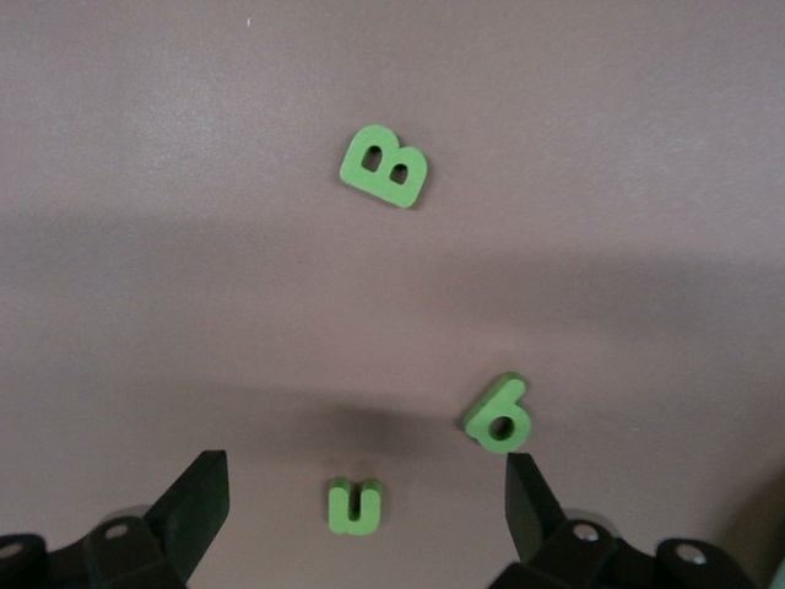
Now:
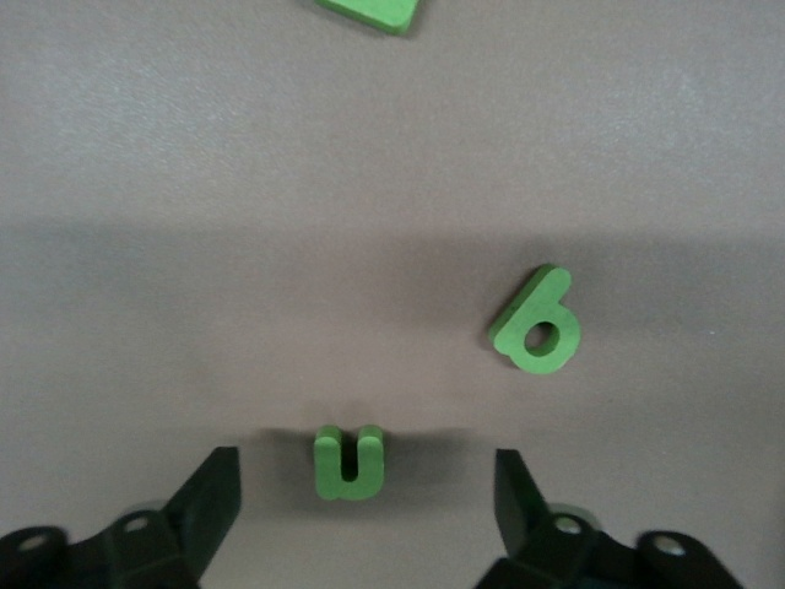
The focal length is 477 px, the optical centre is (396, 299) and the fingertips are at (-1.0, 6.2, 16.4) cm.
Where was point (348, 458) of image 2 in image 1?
[354, 503]
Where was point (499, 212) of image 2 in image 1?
[475, 332]
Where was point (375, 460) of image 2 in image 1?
[374, 506]
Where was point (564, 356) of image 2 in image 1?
[518, 441]
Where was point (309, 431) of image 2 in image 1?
[326, 480]
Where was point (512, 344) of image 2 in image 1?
[479, 430]
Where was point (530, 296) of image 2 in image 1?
[494, 397]
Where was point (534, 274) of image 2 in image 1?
[498, 379]
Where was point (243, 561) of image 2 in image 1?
[268, 574]
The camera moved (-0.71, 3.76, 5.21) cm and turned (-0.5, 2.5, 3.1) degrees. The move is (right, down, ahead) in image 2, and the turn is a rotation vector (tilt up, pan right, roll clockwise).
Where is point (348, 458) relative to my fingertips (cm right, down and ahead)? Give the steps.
In image 1: (354, 503)
Lens distortion: small
Corrected for the turn = (354, 503) rotated by (0.5, -2.5, -3.1) degrees = (344, 501)
Parallax in y = 501 - 458 = 43 px
Pixels from centre = 501 - 299 = 202 px
Depth = (focal length × move down - pixels from centre × move ahead) / parallax = (477 × 3.76 - 202 × 5.21) / 43 = (1793.52 - 1052.42) / 43 = 741.1 / 43 = 17.2 cm
Right of the camera = (x - centre x) × depth / focal length = (348 - 396) × 17.2 / 477 = -1.7 cm
Down from the camera = (y - centre y) × depth / focal length = (458 - 299) × 17.2 / 477 = 5.7 cm
Offset = (right, down, depth) - fingertips = (-1.7, 5.7, 17.2) - (-1.0, 6.2, 16.4) = (-0.7, -0.5, 0.8) cm
Between the fingers? maybe
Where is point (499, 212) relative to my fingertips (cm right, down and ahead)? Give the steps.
In image 1: (475, 332)
Lens distortion: small
Corrected for the turn = (475, 332) rotated by (0.5, -2.5, -3.1) degrees = (455, 324)
Parallax in y = 324 - 212 = 112 px
Pixels from centre = 324 - 299 = 25 px
Depth = (focal length × move down - pixels from centre × move ahead) / parallax = (477 × 3.76 - 25 × 5.21) / 112 = (1793.52 - 130.25) / 112 = 1663.27 / 112 = 14.9 cm
Right of the camera = (x - centre x) × depth / focal length = (499 - 396) × 14.9 / 477 = 3.2 cm
Down from the camera = (y - centre y) × depth / focal length = (212 - 299) × 14.9 / 477 = -2.7 cm
Offset = (right, down, depth) - fingertips = (3.2, -2.7, 14.9) - (-1.0, 6.2, 16.4) = (4.2, -8.9, -1.5) cm
Between the fingers? no
